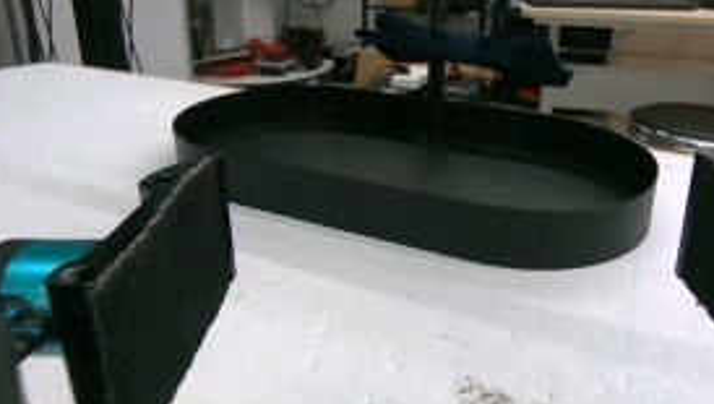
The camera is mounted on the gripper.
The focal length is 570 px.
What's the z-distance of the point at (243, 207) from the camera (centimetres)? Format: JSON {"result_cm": 31.5}
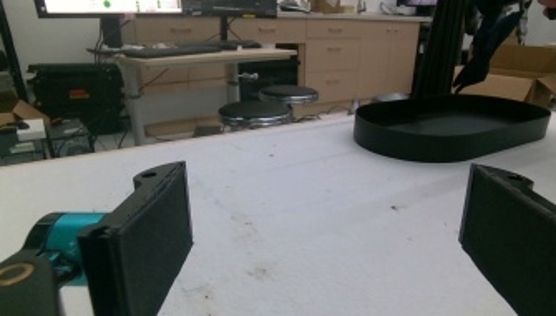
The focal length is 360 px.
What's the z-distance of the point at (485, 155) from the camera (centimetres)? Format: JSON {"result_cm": 39.7}
